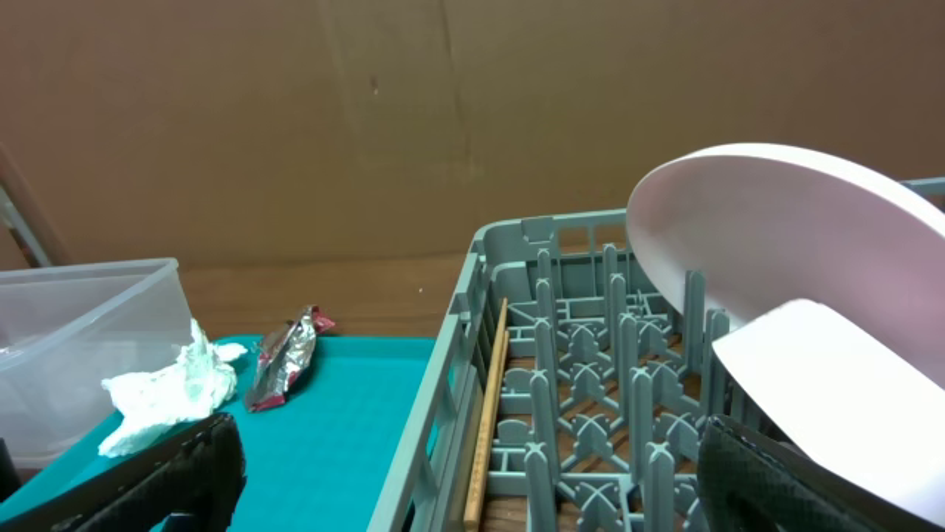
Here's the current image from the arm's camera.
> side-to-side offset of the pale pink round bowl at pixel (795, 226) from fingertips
16 centimeters right
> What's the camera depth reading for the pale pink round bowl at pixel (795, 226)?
24 centimeters
